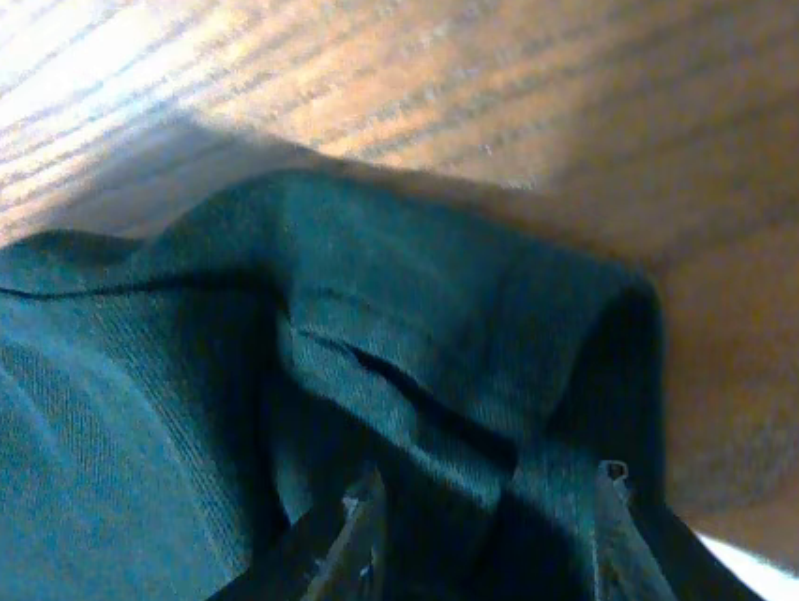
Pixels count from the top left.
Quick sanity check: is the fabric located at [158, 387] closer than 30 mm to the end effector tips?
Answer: No
